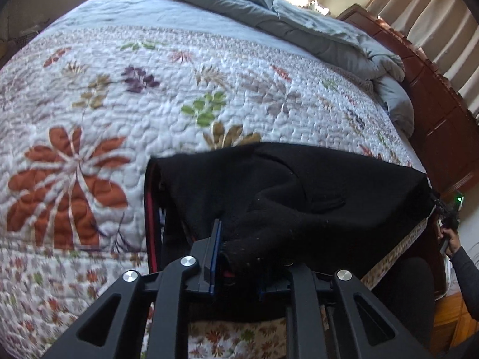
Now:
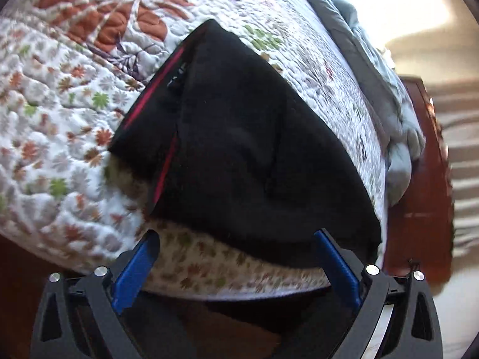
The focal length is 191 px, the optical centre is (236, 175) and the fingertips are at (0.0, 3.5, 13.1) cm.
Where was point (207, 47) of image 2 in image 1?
[171, 182]
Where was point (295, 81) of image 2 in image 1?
[260, 124]
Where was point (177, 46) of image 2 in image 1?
[143, 197]
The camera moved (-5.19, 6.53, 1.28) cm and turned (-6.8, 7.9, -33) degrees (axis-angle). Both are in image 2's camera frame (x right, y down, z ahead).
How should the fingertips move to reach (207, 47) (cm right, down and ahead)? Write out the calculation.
In image 1: (171, 182)
Lens distortion: too large to triangulate
Depth by eye ≈ 15.1 cm
Right of the camera ≈ -2.7 cm
Down from the camera ≈ -12.2 cm
From the fingertips = (right, down, depth) - fingertips = (-2.7, -12.2, 15.1) - (0.0, 3.5, 13.1) = (-2.7, -15.7, 2.0) cm
Between the fingers? no
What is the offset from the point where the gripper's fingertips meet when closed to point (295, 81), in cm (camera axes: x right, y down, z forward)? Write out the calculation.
In image 1: (260, 124)
Lens distortion: too large to triangulate
Depth by eye ≈ 28.6 cm
Right of the camera ≈ 10.1 cm
Down from the camera ≈ -15.9 cm
From the fingertips = (right, down, depth) - fingertips = (10.1, -15.9, 28.6) - (0.0, 3.5, 13.1) = (10.1, -19.4, 15.5) cm
Between the fingers? no
